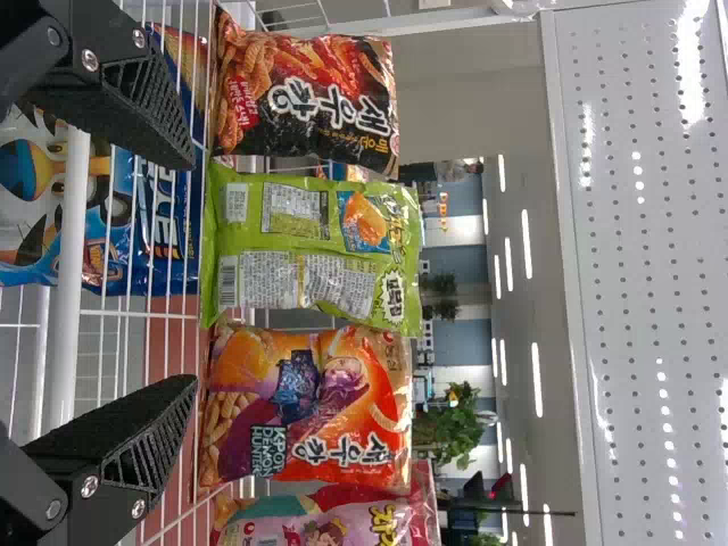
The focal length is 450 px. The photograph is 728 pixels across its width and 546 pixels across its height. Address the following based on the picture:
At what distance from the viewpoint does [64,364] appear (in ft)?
0.907

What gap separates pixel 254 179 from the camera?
0.433 m

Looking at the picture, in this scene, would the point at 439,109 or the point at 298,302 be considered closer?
the point at 298,302

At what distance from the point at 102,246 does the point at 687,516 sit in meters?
0.609

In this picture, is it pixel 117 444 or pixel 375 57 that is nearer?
pixel 117 444

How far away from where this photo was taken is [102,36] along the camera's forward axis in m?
0.111

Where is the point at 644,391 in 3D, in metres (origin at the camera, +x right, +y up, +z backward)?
(0.271, -0.120, -0.438)

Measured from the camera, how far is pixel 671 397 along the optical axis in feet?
1.426

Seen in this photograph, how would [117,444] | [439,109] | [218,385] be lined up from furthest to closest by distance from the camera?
[439,109], [218,385], [117,444]

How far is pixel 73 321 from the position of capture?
0.282 m

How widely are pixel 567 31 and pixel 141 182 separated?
1.580ft

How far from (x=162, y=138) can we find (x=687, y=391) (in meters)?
0.505

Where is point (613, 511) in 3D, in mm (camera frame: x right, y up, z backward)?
(234, -232, -425)

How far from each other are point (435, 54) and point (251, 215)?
4.758ft

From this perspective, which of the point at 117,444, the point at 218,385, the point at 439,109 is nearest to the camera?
the point at 117,444

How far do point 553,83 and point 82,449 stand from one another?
0.528 meters

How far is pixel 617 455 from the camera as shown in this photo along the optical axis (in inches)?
17.00

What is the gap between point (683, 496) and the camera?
42.0 cm

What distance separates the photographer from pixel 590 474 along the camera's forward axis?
0.431m

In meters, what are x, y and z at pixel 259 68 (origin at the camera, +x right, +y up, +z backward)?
(-0.106, 0.197, -0.435)

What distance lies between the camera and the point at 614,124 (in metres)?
0.477

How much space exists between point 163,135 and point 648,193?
48.6cm
